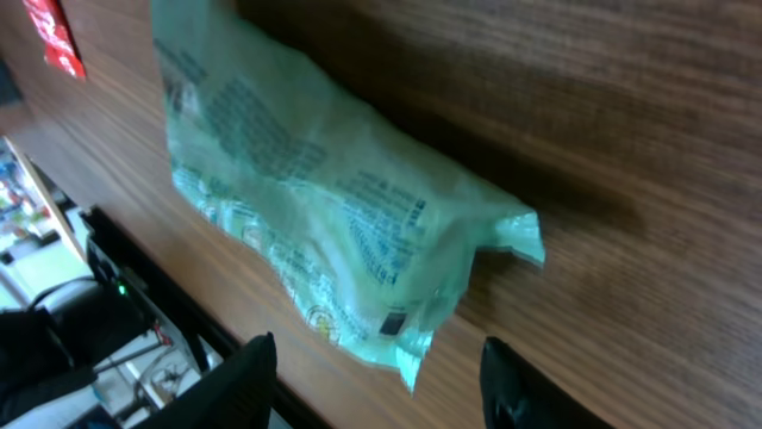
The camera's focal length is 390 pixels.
[request] The pale green packet at 366,216, left or right of the fingertips, and how much? (in centimetres)
[reply] 0.2 cm left.
[request] Estimate the vertical offset, in the tool frame, from the end-effector axis to the pale green packet at 366,216.
a: 3.6 cm up
b: 3.6 cm down
[reply] a: 3.6 cm up
